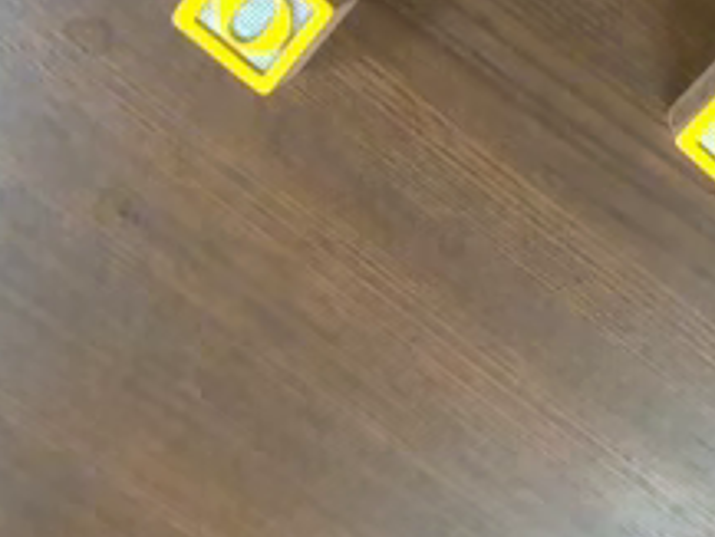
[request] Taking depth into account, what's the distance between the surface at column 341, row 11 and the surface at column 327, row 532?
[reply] 172 mm
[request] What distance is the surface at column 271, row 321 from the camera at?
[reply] 333 mm
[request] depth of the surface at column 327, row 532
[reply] 357 mm
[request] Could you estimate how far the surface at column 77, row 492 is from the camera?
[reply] 372 mm
